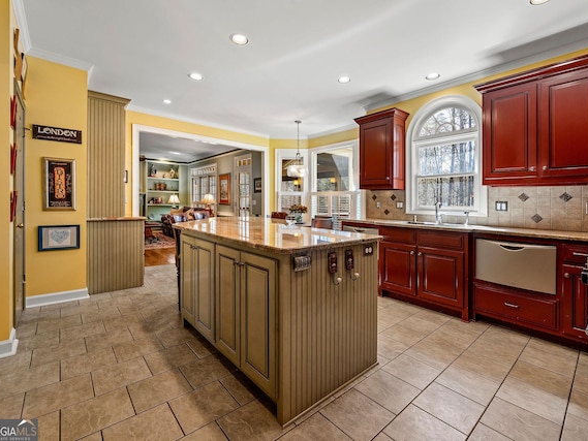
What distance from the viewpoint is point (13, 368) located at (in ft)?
7.02

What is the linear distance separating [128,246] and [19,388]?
2363 millimetres

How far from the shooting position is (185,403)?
5.74 feet

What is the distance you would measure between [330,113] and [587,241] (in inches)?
156

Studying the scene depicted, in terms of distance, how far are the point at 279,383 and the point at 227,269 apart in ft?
2.60

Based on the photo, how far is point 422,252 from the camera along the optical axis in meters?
3.28

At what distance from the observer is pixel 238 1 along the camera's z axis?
235cm

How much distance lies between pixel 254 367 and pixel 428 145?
3.62 metres

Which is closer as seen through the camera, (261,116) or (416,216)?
(416,216)

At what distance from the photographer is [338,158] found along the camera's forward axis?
245 inches

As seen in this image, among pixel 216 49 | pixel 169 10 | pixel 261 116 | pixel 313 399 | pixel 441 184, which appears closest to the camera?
pixel 313 399

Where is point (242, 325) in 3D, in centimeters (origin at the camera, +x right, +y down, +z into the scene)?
(-32, 67, 186)

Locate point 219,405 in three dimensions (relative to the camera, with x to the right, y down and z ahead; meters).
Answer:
(-0.43, 1.09, 1.73)

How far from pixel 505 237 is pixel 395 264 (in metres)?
1.21

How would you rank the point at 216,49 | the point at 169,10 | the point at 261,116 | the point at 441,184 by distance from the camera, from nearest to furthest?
the point at 169,10, the point at 216,49, the point at 441,184, the point at 261,116

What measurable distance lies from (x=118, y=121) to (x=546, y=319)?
542cm

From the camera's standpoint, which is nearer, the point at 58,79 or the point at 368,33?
the point at 368,33

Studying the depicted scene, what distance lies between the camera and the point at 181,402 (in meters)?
1.76

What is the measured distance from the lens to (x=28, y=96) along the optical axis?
3242mm

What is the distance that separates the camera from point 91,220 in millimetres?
3762

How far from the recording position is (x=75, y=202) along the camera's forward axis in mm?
3542

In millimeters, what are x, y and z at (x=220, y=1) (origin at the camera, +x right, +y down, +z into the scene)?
(-582, -1751, 2354)

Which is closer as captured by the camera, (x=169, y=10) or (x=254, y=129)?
(x=169, y=10)
